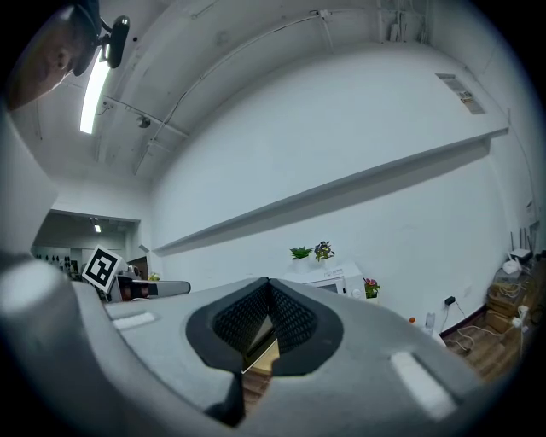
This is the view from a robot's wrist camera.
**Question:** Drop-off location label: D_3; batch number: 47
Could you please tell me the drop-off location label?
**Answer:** D_3

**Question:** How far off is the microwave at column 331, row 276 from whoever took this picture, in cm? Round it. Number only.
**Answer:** 56

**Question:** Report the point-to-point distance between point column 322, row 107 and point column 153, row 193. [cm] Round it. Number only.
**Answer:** 332

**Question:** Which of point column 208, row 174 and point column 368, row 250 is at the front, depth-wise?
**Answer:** point column 368, row 250

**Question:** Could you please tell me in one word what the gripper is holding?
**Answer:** Nothing

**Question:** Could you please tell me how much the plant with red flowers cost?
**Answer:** Sorry, I can't tell the plant's price from the photo.

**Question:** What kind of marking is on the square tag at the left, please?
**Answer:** A black and white blocky pattern

